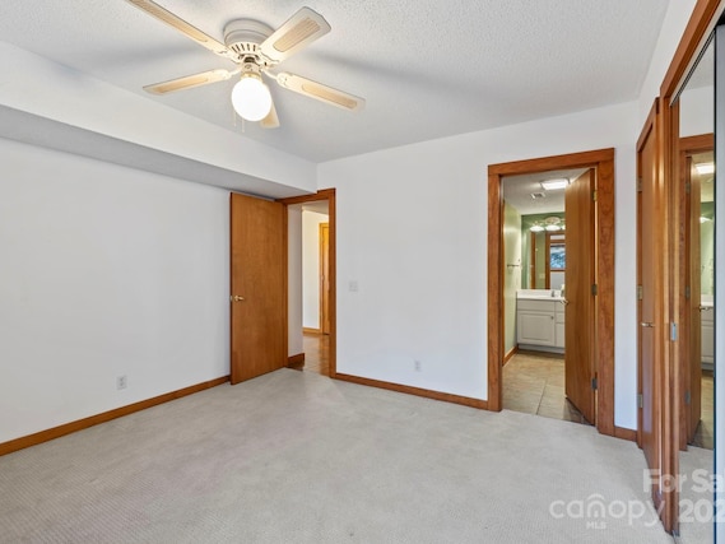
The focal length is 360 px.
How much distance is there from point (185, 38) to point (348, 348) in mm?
2961

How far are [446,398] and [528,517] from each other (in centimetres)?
151

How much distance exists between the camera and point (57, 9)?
165 cm

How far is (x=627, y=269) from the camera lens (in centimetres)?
256

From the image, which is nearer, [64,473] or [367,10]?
[367,10]

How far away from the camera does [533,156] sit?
2910mm

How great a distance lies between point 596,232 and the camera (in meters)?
2.70

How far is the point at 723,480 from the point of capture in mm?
1135

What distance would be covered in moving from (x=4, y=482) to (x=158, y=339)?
4.50 feet

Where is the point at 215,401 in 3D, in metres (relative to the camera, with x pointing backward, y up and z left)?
(-3.31, -1.19, 1.34)

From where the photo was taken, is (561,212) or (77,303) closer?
(77,303)

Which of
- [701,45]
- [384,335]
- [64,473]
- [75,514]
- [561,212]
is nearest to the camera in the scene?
[701,45]

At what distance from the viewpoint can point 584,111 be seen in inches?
106

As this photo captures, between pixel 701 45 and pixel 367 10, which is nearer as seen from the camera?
pixel 701 45

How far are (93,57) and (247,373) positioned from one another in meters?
3.02

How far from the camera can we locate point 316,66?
83.0 inches

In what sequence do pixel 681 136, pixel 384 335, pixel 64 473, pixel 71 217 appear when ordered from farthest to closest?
pixel 384 335
pixel 71 217
pixel 64 473
pixel 681 136

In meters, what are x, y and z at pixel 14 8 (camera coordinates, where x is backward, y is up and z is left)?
(-1.64, 1.19, 1.57)

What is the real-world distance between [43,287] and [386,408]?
2759 millimetres

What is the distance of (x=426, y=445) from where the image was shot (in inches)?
97.6

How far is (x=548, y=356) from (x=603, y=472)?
10.2 feet

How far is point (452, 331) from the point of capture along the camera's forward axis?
325 cm

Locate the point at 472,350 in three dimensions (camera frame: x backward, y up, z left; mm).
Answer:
(-3158, -697, -969)
